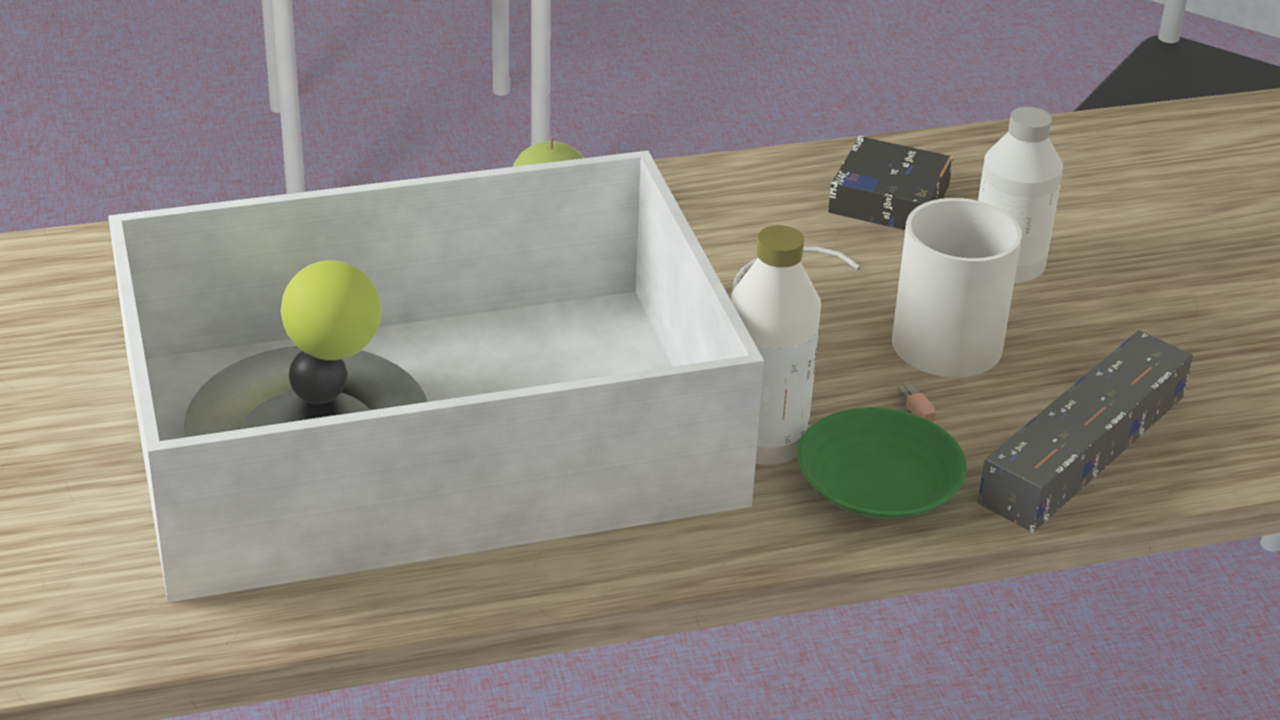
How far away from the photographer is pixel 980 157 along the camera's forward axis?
178.5 centimetres

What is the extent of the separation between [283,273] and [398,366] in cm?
10.6

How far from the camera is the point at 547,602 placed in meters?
1.336

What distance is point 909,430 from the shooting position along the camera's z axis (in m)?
1.462

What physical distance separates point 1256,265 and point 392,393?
68.3 centimetres

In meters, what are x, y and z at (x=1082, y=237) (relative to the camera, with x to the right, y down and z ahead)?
(0.349, -0.096, 1.692)

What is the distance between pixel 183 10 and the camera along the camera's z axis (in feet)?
12.808

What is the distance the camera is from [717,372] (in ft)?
4.397

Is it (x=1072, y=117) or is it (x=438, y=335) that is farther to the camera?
(x=1072, y=117)

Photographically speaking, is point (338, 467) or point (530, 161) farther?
point (530, 161)

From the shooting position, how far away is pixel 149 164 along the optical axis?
11.405 ft

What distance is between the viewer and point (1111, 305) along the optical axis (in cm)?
161.8

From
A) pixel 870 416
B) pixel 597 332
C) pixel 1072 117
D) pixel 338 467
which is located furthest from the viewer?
pixel 1072 117

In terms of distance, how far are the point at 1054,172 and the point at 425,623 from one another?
599 mm

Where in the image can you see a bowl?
(881, 462)

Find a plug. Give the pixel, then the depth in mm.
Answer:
(916, 401), 1495 mm

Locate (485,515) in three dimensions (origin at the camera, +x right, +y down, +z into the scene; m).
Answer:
(-0.097, 0.098, 1.356)

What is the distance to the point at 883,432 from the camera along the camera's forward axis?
1.466 m

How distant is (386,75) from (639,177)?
2263mm
